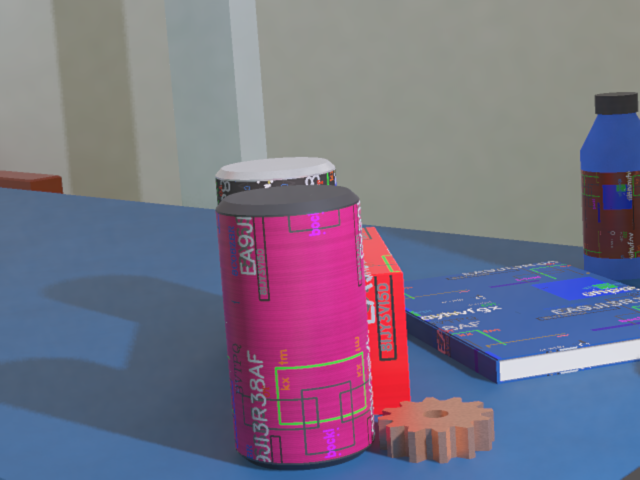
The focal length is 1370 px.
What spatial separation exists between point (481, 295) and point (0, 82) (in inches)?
88.47

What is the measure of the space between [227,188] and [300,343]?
9.27 inches

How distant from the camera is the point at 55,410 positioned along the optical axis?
740 millimetres

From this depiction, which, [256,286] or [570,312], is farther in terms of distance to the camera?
[570,312]

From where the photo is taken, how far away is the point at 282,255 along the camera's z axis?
0.60 meters

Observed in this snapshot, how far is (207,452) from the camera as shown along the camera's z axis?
0.65 metres

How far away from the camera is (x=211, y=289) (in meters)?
1.02

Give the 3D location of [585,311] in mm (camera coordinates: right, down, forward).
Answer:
(159, 43, 819)

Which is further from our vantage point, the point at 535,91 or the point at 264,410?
the point at 535,91

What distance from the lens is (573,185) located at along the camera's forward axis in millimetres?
3520

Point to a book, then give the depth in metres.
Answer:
(526, 320), 0.807 metres

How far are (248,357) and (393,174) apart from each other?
272.9 centimetres

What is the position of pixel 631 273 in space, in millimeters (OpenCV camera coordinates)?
(218, 23, 959)

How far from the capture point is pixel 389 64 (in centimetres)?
328.3

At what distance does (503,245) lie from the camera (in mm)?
1116

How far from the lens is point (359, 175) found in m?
3.29

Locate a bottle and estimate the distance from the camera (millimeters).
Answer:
(612, 188), 950 millimeters

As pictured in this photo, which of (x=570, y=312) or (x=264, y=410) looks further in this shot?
(x=570, y=312)

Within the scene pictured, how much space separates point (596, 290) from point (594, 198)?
0.356ft
